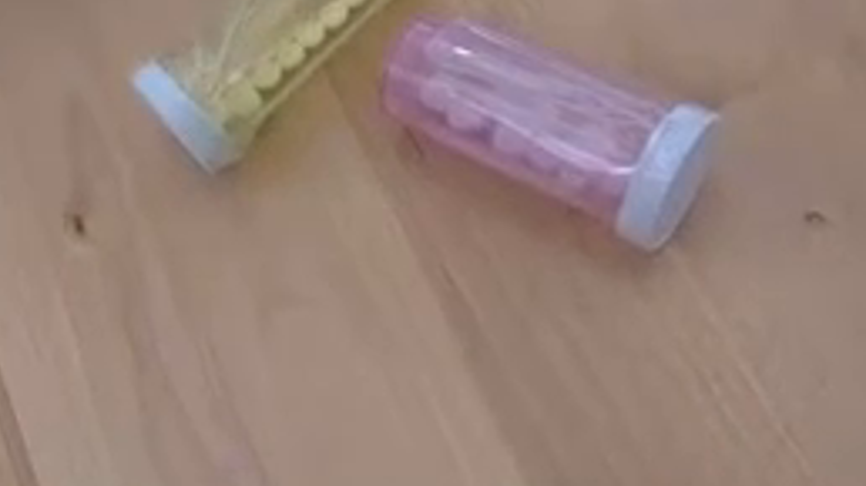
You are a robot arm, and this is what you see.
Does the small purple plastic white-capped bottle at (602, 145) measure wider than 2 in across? Nope.
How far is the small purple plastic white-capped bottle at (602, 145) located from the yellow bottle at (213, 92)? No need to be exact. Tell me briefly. Looks like 3 in.
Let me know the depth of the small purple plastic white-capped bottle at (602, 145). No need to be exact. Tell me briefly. Roughly 8 in from the viewpoint.
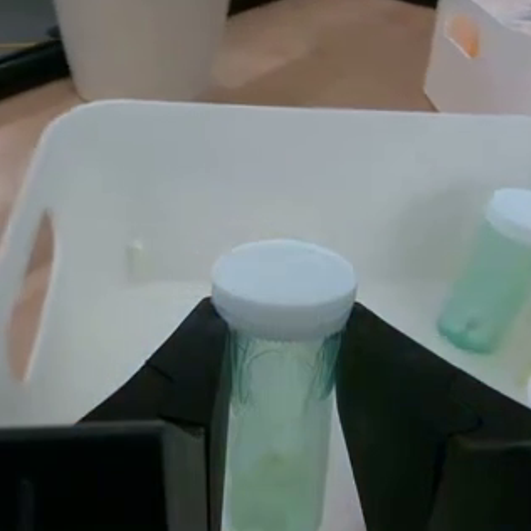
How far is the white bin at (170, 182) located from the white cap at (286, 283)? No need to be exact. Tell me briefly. Looks like 5 in.
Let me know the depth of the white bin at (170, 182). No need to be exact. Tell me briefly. Roughly 8 in from the viewpoint.
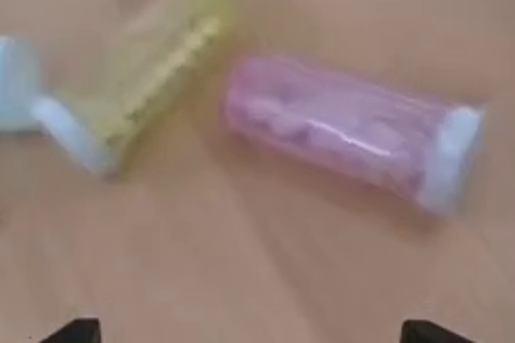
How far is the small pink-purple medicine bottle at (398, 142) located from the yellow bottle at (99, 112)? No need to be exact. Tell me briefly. Looks like 3 in.
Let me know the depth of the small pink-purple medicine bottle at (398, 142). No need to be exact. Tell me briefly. Roughly 6 in from the viewpoint.
